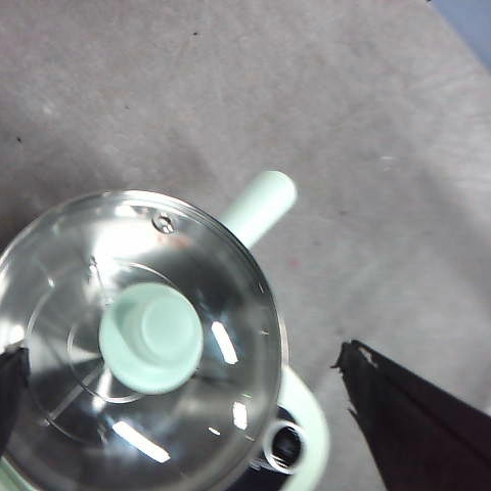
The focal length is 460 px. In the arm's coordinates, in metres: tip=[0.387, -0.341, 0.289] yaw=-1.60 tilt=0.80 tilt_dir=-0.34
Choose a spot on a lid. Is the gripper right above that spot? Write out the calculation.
Lid: at (104, 432)
Where the gripper would land: (128, 390)
Error right in the image ~ -0.004 m
Error up in the image ~ -0.016 m
Image right, in the arm's axes = (cos(yaw), sin(yaw)) = (cos(-1.60), sin(-1.60)) = (-0.029, -1.000)
Image up, in the arm's axes = (-sin(yaw), cos(yaw)) = (1.000, -0.029)
Move = error right * image right + error up * image up = -0.004 * (-0.029, -1.000) + (-0.016) * (1.000, -0.029) = (-0.016, 0.004) m
New position = tip + move = (0.387, -0.341) + (-0.016, 0.004) = (0.371, -0.337) m
Distance to move = sqrt((-0.016)**2 + 0.004**2) = 0.016 m
Lined up (within 0.02 m)? 0.016 < 0.02, so yes
